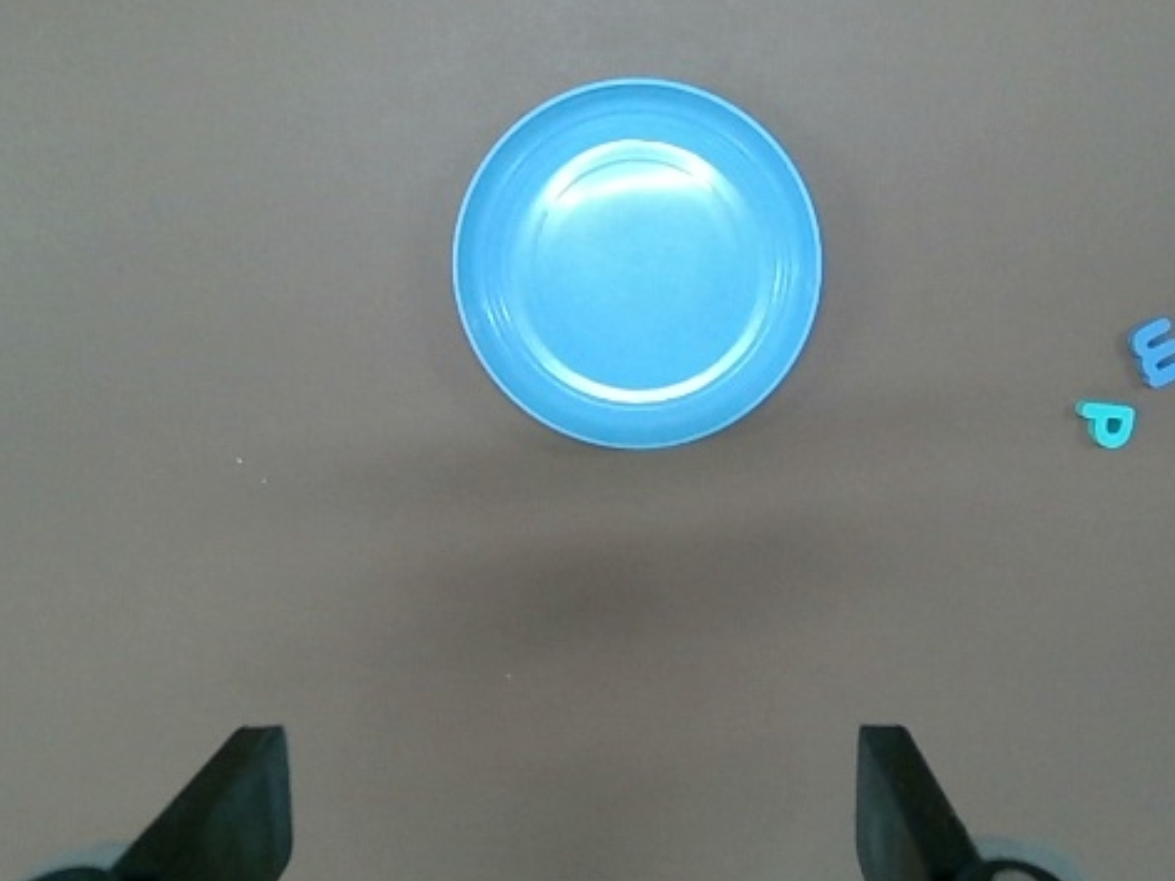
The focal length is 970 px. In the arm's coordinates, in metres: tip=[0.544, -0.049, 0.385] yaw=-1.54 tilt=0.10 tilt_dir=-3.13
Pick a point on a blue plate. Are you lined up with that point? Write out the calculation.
Blue plate: pixel (638, 250)
Spot straight below the gripper: (619, 369)
Offset right in the image: about 0.012 m
Offset up in the image: about 0.066 m
Image right, in the arm's axes = (cos(yaw), sin(yaw)) = (cos(-1.54), sin(-1.54)) = (0.031, -1.000)
Image up, in the arm's axes = (-sin(yaw), cos(yaw)) = (1.000, 0.031)
Move = offset right * image right + offset up * image up = 0.012 * (0.031, -1.000) + 0.066 * (1.000, 0.031) = (0.066, -0.010) m
Goal = tip + move = (0.544, -0.049) + (0.066, -0.010) = (0.610, -0.059) m
Length of the move = sqrt(0.066^2 + (-0.010)^2) = 0.067 m
Lined up (within 0.02 m)? 0.067 >= 0.02, so no
